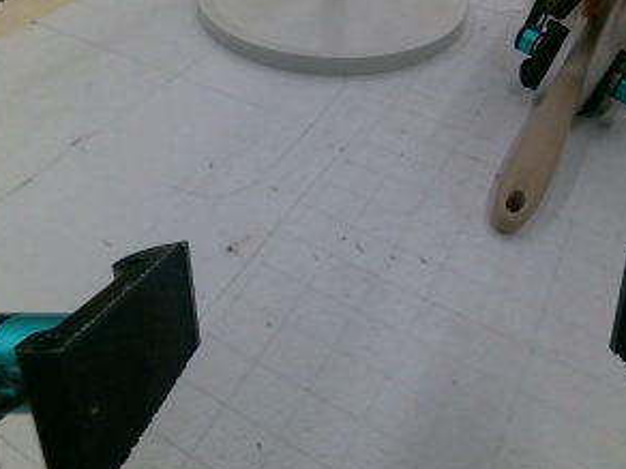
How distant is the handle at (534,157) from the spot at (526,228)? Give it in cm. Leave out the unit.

3.8

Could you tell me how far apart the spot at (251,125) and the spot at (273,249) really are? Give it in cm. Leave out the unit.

9.2

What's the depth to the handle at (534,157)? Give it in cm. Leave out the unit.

22.9

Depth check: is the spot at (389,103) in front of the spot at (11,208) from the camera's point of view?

No.

